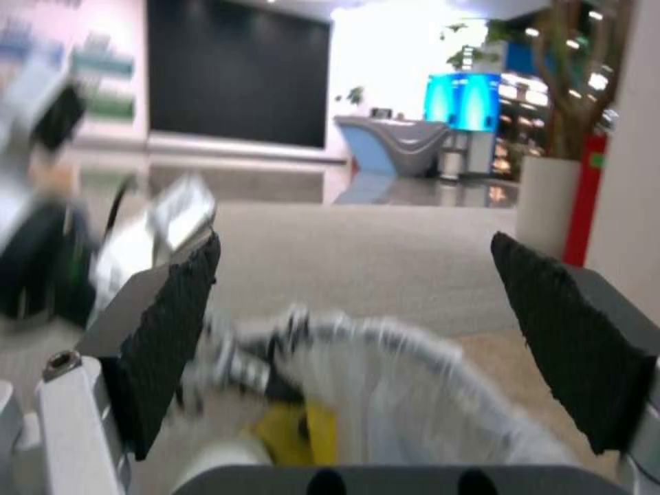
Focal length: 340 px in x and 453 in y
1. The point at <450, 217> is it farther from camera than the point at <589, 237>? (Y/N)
Y
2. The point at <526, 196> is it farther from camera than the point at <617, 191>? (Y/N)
Y
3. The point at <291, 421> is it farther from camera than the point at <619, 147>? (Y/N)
N
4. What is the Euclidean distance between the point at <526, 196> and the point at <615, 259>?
0.54 meters
